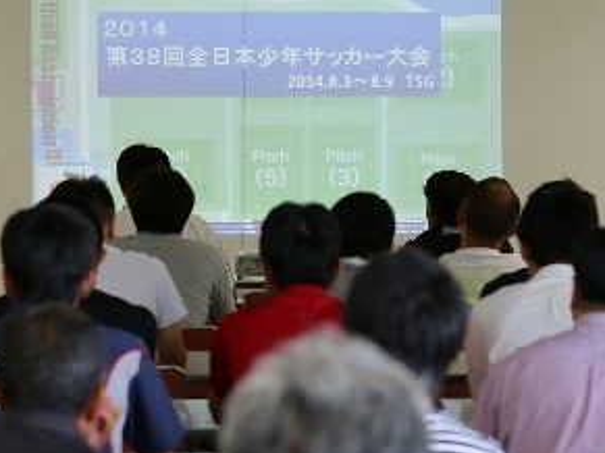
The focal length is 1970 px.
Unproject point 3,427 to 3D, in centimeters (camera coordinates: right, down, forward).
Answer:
(-48, 32, 310)

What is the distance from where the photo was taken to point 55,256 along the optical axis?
442 cm

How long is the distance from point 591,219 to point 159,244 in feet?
6.15

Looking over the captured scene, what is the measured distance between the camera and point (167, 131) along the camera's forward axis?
13139mm

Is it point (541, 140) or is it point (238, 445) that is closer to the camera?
point (238, 445)

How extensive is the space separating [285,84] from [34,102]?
171 centimetres

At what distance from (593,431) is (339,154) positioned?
8795 millimetres

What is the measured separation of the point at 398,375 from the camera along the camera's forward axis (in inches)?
61.6

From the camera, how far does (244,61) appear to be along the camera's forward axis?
13.1 m

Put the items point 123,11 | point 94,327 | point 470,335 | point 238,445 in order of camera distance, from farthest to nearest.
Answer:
point 123,11
point 470,335
point 94,327
point 238,445

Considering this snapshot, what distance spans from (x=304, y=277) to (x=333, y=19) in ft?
25.0

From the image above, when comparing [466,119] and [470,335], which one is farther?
[466,119]

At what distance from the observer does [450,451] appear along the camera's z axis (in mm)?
3250

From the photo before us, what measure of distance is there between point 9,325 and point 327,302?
2.33 meters

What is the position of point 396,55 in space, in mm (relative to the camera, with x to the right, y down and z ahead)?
(613, -1126, 13088)

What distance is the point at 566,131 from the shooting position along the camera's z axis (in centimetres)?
1347

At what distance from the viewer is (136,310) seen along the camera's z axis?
5583 mm

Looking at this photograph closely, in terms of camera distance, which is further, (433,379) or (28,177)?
(28,177)

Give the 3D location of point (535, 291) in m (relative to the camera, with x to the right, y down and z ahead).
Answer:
(0.66, 0.19, 5.63)

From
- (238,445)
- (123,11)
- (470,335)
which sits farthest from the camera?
(123,11)

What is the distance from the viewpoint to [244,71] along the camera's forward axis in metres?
13.1

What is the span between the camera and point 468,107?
43.5 ft

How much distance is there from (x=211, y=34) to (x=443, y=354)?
9.74m
